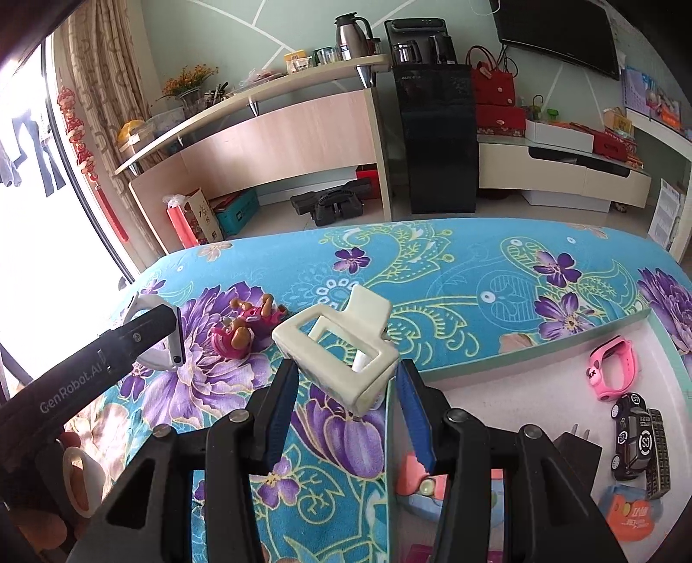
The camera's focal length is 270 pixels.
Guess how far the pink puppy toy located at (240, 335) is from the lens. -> 23.7 cm.
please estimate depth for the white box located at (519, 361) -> 16.5 cm.
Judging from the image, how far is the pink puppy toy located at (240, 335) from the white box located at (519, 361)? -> 24.2 cm.
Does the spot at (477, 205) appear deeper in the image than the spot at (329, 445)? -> Yes.
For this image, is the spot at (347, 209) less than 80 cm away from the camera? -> No.
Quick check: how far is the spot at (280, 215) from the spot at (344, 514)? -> 157.6 cm.
